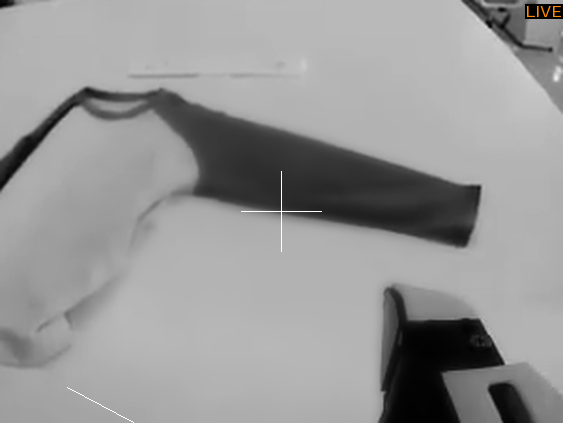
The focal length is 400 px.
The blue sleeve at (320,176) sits 17.1 inches from the camera.
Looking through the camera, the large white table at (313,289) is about 13.5 inches away.
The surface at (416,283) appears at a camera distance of 13.5 inches.
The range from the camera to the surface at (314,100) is 21.5 inches.
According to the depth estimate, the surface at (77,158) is 17.7 inches from the camera.
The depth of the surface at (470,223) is 15.1 inches.
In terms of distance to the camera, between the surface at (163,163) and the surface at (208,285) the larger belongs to the surface at (163,163).
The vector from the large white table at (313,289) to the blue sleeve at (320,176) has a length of 5.5 inches.
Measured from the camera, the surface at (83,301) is 12.6 inches away.
